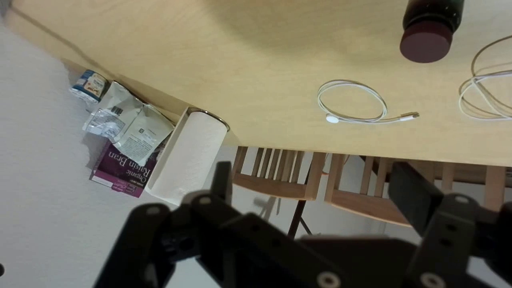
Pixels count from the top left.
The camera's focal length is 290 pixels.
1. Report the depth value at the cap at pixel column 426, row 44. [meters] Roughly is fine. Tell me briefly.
The cap at pixel column 426, row 44 lies at roughly 0.26 m from the camera.
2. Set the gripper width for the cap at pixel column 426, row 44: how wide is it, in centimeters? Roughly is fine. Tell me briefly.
Measured across, the cap at pixel column 426, row 44 comes to 4 cm.
